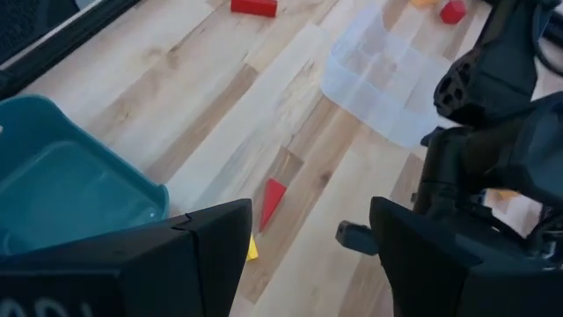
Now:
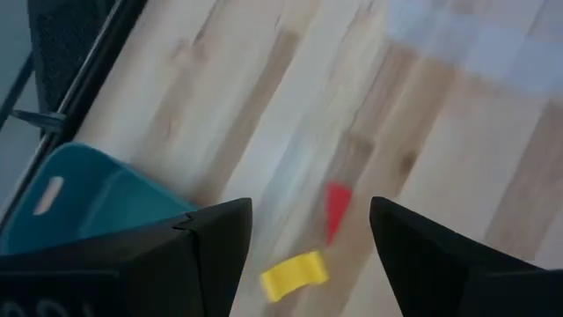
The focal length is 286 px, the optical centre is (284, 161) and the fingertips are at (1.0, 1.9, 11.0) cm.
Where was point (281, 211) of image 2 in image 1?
[224, 199]
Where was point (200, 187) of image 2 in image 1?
[150, 168]
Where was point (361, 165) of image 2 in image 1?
[292, 174]
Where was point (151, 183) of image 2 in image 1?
[112, 151]
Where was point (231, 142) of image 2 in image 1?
[187, 137]
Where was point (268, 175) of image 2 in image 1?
[217, 169]
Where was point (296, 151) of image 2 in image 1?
[244, 154]
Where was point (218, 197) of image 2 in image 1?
[169, 179]
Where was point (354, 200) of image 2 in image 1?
[285, 198]
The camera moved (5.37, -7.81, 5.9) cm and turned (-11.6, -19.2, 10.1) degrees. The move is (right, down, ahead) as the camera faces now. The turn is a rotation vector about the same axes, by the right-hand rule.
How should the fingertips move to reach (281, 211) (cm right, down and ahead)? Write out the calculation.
Same point in image 1: (224, 199)
Lens distortion: small
Without the rotation = (224, 199) rotated by (11.6, 19.2, -10.1) degrees = (323, 142)
Disparity in y = 142 - 211 = -69 px
Pixels from centre = 142 - 161 = -19 px
Depth = (focal length * move down - pixels from centre * move ahead) / disparity = (286 * (-7.81) - (-19) * 5.9) / (-69) = (-2233.66 - (-112.1)) / (-69) = -2121.56 / (-69) = 30.7 cm
Right of the camera = (x - centre x) * depth / focal length = (281 - 284) * 30.7 / 286 = -0.3 cm
Down from the camera = (y - centre y) * depth / focal length = (211 - 161) * 30.7 / 286 = 5.4 cm
Offset = (right, down, depth) - fingertips = (-0.3, 5.4, 30.7) - (1.0, 1.9, 11.0) = (-1.3, 3.5, 19.7) cm
Would the fingertips close on that exact spot? no
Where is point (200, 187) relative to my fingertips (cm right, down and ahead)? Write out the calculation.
Same point in image 1: (150, 168)
Lens distortion: small
Without the rotation = (150, 168) rotated by (11.6, 19.2, -10.1) degrees = (252, 125)
Disparity in y = 125 - 187 = -62 px
Pixels from centre = 125 - 161 = -36 px
Depth = (focal length * move down - pixels from centre * move ahead) / disparity = (286 * (-7.81) - (-36) * 5.9) / (-62) = (-2233.66 - (-212.4)) / (-62) = -2021.26 / (-62) = 32.6 cm
Right of the camera = (x - centre x) * depth / focal length = (200 - 284) * 32.6 / 286 = -9.6 cm
Down from the camera = (y - centre y) * depth / focal length = (187 - 161) * 32.6 / 286 = 3.0 cm
Offset = (right, down, depth) - fingertips = (-9.6, 3.0, 32.6) - (1.0, 1.9, 11.0) = (-10.6, 1.1, 21.6) cm
Would the fingertips close on that exact spot? no
